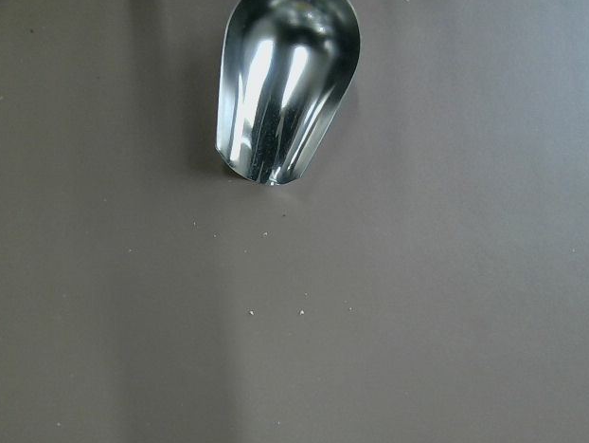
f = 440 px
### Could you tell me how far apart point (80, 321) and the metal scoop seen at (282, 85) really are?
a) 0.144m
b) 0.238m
b

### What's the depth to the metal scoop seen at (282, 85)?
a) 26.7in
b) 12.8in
b

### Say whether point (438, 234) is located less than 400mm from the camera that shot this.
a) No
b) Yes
b

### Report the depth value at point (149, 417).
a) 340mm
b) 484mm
a

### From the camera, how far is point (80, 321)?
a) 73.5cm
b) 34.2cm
b

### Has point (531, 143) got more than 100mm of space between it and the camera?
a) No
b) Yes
b

